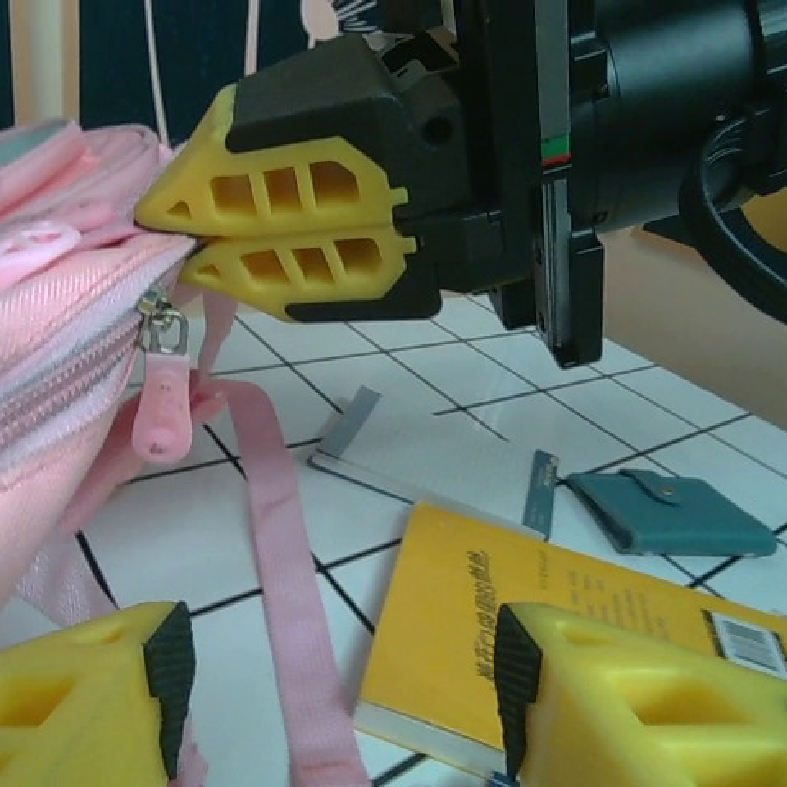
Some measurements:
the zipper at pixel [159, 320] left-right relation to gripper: Left.
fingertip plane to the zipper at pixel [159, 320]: 3 inches.
